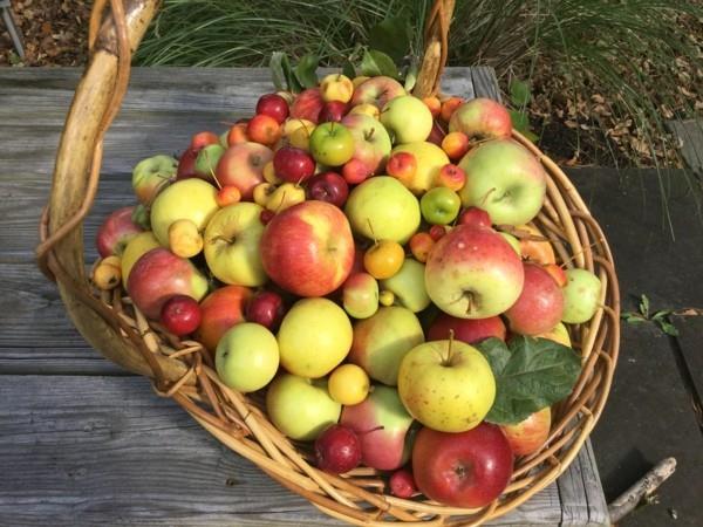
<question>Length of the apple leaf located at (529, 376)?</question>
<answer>approximately 81mm</answer>
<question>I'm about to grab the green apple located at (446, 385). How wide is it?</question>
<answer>approximately 69mm</answer>
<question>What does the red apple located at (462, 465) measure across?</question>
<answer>approximately 70mm</answer>
